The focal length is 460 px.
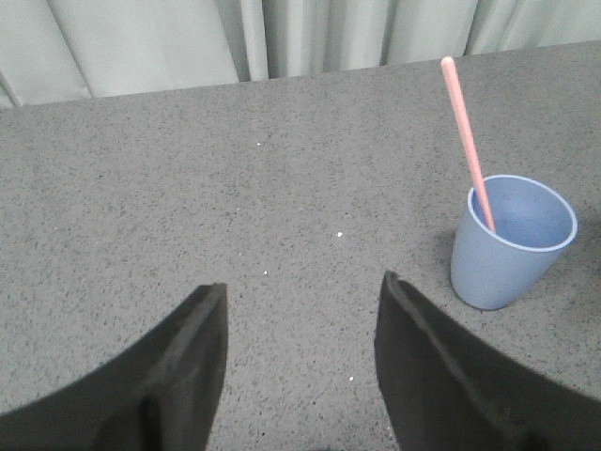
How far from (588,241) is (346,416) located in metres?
0.305

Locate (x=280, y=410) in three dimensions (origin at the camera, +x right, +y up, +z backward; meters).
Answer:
(-0.016, -0.155, -0.350)

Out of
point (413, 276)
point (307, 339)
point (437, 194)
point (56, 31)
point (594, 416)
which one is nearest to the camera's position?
point (594, 416)

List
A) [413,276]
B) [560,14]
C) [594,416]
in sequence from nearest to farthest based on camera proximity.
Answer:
[594,416]
[413,276]
[560,14]

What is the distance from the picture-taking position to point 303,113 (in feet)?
1.993

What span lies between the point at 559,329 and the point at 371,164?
9.90 inches

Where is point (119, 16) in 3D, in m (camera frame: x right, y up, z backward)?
(-0.219, 0.227, -0.561)

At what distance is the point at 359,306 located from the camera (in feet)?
1.350

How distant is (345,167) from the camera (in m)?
0.537

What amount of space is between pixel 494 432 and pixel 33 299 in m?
0.440

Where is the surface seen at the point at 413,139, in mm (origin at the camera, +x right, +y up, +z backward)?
(140, 81, -574)

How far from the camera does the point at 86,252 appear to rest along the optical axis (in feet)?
1.468

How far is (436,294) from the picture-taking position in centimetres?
42.0

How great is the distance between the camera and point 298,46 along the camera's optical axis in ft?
2.145

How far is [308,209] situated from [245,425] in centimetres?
22.1

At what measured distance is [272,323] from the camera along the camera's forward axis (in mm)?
399

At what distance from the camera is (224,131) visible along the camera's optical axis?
0.578 meters

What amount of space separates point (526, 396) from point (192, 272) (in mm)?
392

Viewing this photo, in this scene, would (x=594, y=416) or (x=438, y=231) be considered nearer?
(x=594, y=416)

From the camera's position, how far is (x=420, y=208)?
0.494 m

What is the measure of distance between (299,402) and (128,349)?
301 millimetres

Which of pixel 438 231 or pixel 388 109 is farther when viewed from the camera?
pixel 388 109
